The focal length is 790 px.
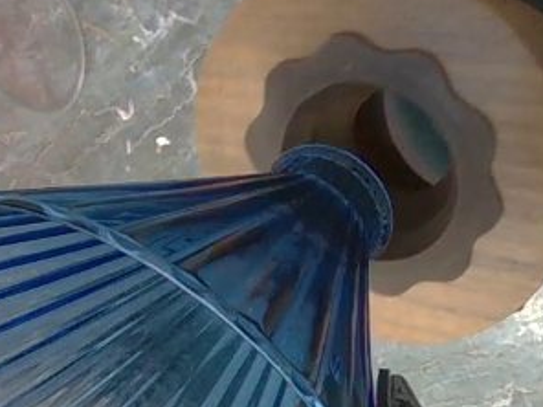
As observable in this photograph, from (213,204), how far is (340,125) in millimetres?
66

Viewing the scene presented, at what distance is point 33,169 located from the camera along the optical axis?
479 millimetres

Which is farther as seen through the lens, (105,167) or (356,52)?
(105,167)

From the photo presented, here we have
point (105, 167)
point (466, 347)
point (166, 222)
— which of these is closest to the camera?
point (166, 222)

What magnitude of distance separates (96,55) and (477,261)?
282mm

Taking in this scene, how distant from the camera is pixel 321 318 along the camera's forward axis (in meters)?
0.130

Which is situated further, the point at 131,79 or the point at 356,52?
the point at 131,79

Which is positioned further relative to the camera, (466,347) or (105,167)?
(105,167)

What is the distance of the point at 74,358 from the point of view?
0.167m

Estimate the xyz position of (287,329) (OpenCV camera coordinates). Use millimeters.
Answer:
(3, 19, 120)

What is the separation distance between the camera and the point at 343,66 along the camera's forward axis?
0.183 meters

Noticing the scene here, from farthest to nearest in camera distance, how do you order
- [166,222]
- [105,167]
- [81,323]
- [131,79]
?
[105,167] → [131,79] → [81,323] → [166,222]

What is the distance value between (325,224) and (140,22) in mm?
267

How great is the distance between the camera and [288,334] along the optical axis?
11.8cm

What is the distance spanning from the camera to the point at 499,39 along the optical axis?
0.538 feet

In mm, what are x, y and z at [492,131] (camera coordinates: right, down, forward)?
(49, -16, 172)

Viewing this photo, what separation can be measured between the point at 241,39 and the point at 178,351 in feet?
0.248

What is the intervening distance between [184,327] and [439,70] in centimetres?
7.9

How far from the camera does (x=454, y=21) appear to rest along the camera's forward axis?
0.548ft

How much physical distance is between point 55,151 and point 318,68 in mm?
304

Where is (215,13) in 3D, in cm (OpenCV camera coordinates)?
(-2.3, -8.4, 37.3)

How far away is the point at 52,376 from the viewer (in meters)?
0.165

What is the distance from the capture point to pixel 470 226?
0.184 m
